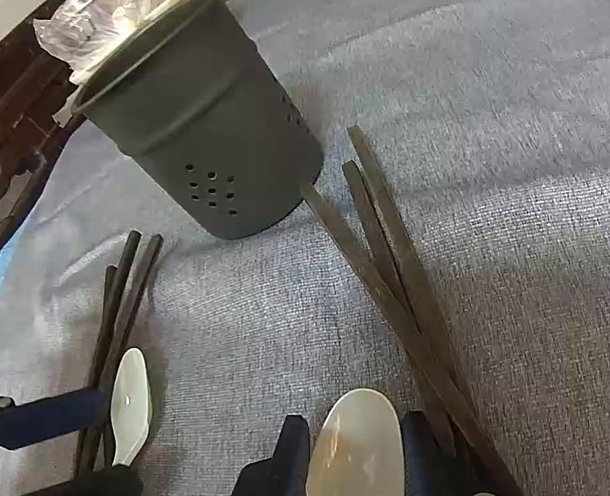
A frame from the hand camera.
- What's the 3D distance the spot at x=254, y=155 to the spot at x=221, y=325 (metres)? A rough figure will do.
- Approximately 0.07 metres
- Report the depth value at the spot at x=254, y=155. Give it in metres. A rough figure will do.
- Approximately 0.17 metres
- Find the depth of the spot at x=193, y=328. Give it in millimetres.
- Approximately 182 millimetres
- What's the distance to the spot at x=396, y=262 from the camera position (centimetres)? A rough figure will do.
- Approximately 15 centimetres
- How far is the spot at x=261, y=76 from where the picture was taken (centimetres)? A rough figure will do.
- Approximately 16 centimetres
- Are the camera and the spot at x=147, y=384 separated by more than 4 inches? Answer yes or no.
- Yes
